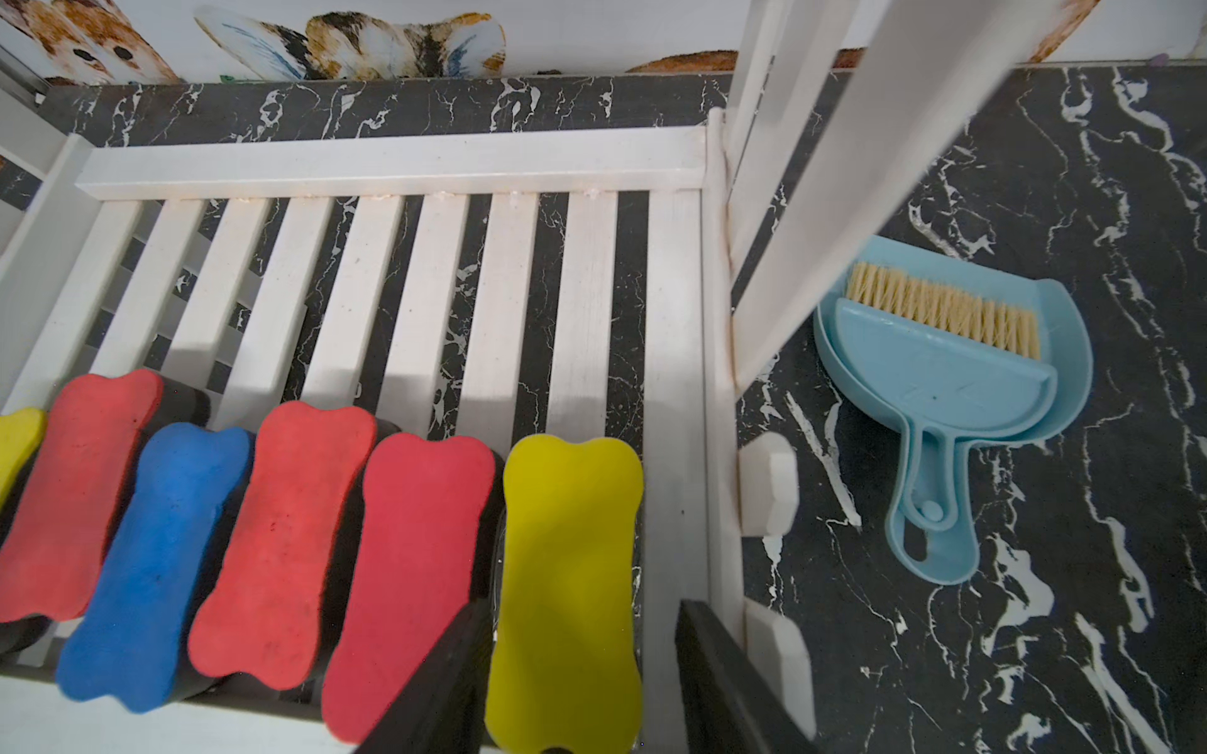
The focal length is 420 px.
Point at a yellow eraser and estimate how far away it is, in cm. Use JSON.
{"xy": [563, 695], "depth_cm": 10.1}
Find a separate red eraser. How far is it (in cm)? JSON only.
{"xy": [434, 493], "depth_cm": 11.8}
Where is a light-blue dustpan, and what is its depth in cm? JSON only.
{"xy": [945, 388], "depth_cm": 24.0}
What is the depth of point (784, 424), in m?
0.262
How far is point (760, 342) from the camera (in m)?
0.104
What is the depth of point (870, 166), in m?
0.059
